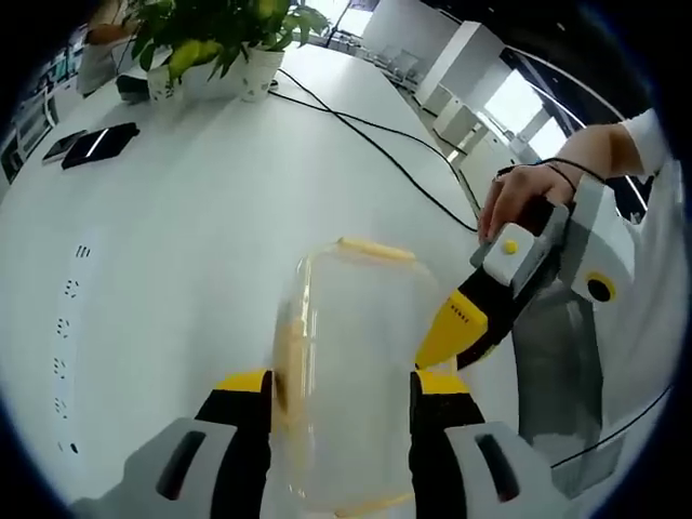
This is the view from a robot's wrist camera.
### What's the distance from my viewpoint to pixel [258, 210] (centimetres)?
Pixel [258, 210] sits about 22 centimetres away.

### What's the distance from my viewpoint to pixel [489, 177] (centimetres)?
Pixel [489, 177] sits about 201 centimetres away.

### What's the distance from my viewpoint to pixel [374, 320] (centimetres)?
Pixel [374, 320] sits about 22 centimetres away.

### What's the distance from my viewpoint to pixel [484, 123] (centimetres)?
Pixel [484, 123] sits about 234 centimetres away.

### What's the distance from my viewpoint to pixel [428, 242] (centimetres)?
Pixel [428, 242] sits about 30 centimetres away.

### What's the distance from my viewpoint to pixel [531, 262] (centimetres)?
Pixel [531, 262] sits about 9 centimetres away.

